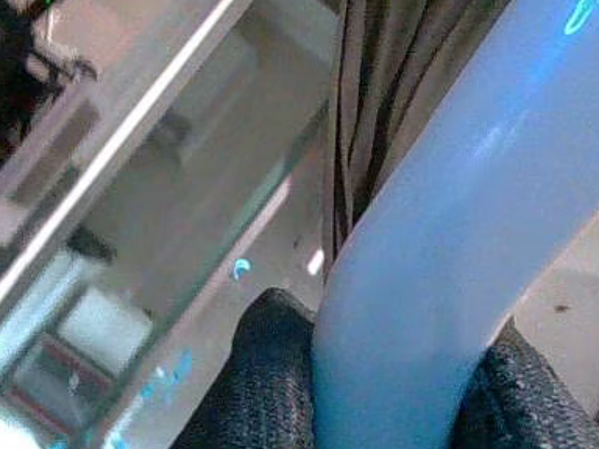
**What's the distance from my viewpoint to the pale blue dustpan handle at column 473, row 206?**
7.1 cm

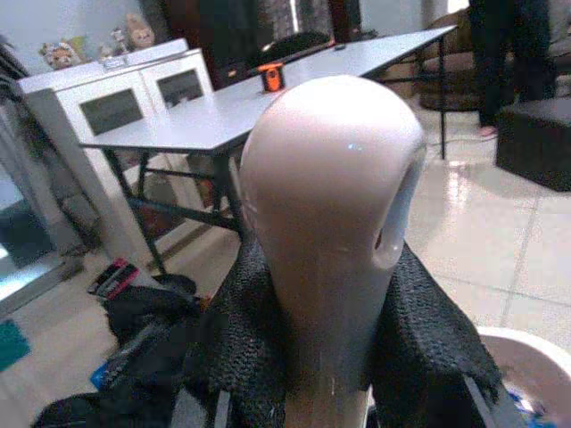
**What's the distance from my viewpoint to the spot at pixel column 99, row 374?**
82.7 cm

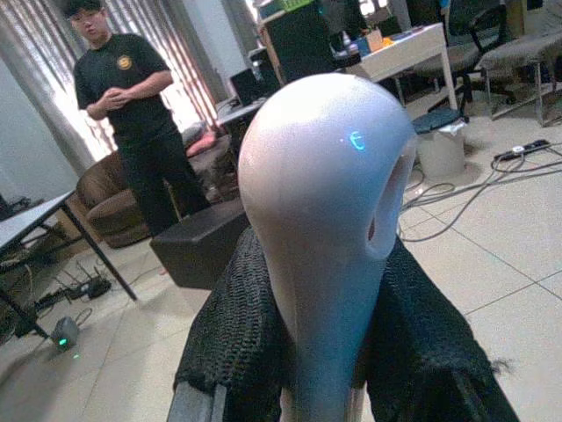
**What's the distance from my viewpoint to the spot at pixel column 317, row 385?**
7.1 cm

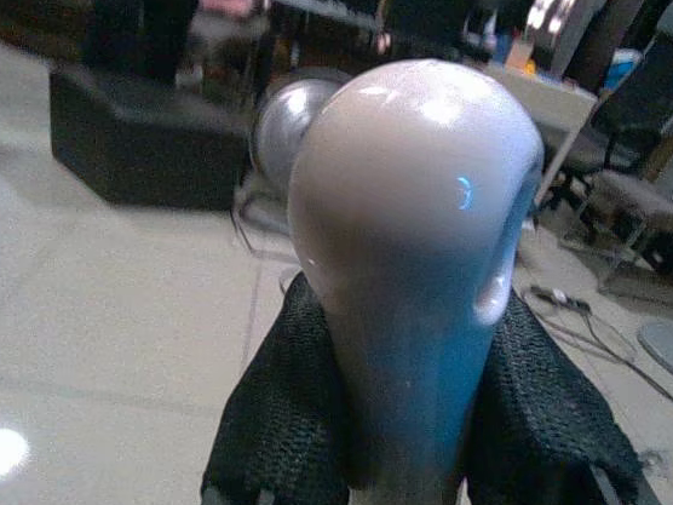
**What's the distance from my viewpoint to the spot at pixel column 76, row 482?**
77.6 cm

